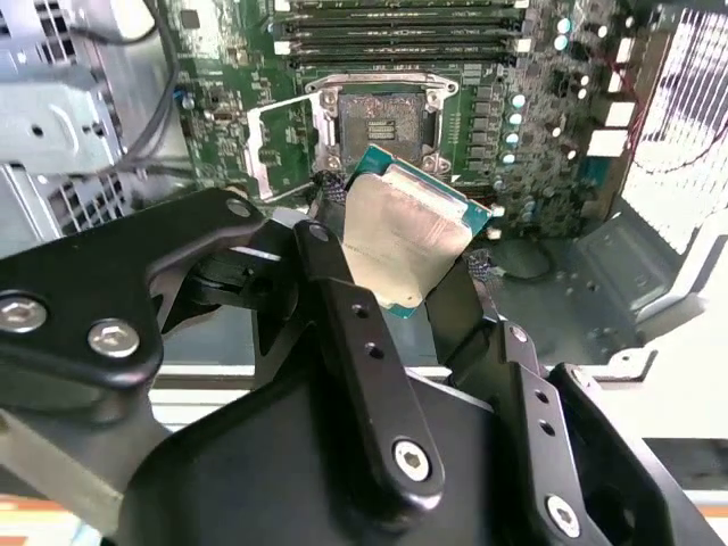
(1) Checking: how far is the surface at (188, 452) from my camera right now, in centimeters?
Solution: 5.5 cm
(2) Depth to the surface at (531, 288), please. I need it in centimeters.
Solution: 31.8 cm
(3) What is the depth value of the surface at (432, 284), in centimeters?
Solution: 15.6 cm
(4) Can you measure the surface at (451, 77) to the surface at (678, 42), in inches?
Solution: 5.0 in
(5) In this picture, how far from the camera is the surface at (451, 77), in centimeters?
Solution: 29.8 cm
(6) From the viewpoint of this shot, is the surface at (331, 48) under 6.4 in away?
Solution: No
